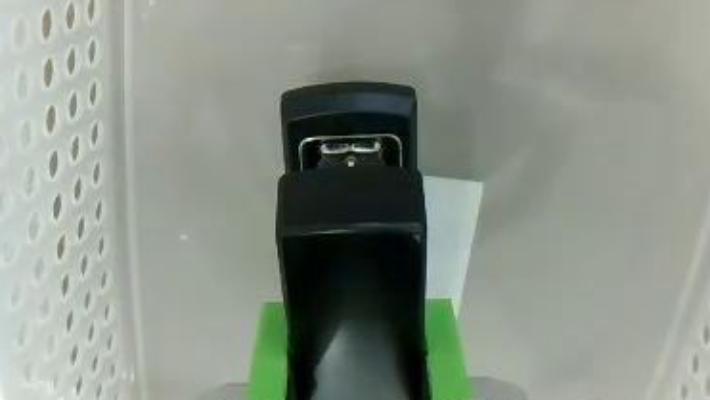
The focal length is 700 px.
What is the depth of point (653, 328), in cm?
21.1
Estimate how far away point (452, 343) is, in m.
0.128
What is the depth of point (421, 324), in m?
0.124
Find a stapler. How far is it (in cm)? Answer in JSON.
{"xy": [349, 311], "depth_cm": 12.1}
